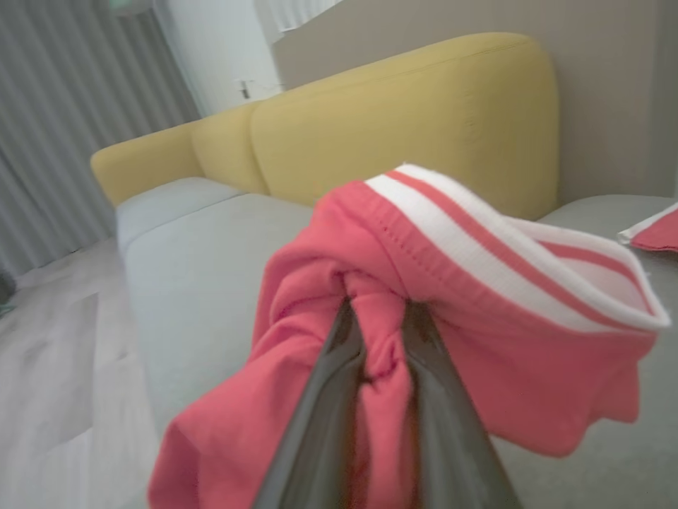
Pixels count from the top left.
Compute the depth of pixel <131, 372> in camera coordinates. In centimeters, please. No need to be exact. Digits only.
121

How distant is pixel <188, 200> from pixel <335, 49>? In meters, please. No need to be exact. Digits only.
0.93

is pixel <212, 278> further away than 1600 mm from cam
Nope

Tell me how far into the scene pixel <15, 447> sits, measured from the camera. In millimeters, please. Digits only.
1035

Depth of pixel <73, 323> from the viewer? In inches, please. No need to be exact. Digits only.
68

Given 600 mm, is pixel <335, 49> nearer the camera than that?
Nope

